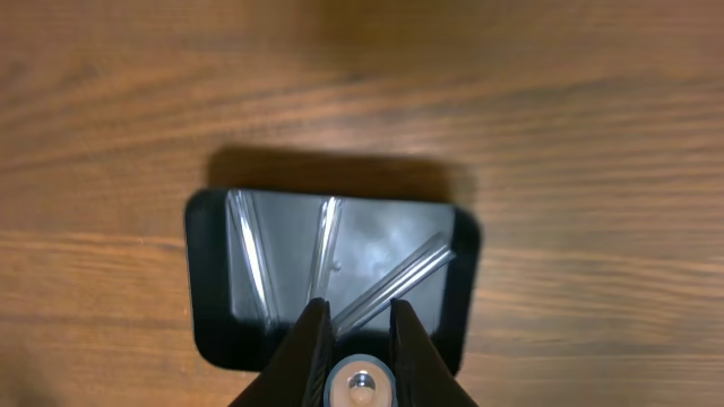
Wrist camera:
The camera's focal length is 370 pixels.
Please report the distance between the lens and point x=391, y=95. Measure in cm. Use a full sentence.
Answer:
Measured from the camera, point x=391, y=95 is 24.8 centimeters away.
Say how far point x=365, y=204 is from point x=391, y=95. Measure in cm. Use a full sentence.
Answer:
A string stretched from point x=365, y=204 to point x=391, y=95 would measure 7.7 centimeters.
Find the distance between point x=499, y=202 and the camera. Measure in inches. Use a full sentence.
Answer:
Relative to the camera, point x=499, y=202 sits at a depth of 10.4 inches.
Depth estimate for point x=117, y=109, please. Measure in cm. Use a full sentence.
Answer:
The distance from the camera to point x=117, y=109 is 26.1 centimeters.
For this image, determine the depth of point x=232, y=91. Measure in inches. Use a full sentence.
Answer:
Point x=232, y=91 sits 10.0 inches from the camera.
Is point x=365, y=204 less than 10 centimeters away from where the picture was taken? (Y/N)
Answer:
N
